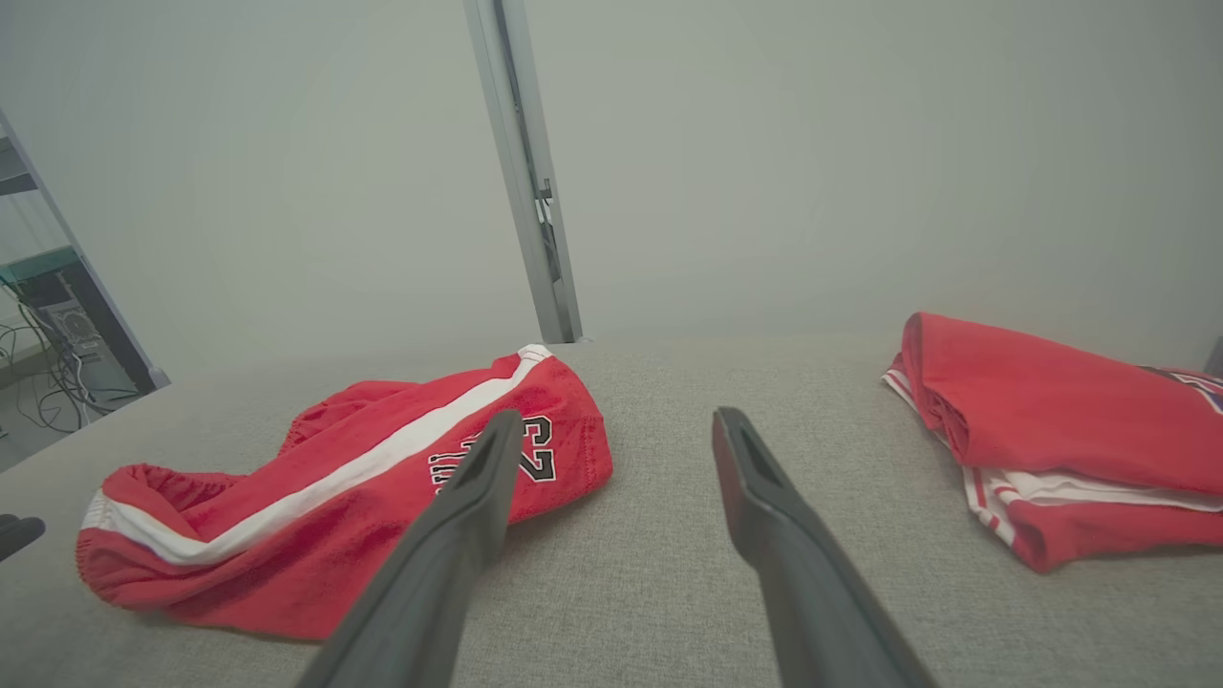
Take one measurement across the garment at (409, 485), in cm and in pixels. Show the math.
Real span: about 27.1 cm
Edge pixels: (99, 597), (602, 417)
Apparent span = sqrt((602 - 99)^2 + (597 - 417)^2) = 534 px
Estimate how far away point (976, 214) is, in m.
0.603
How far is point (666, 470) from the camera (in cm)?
28.1
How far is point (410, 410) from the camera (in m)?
0.290
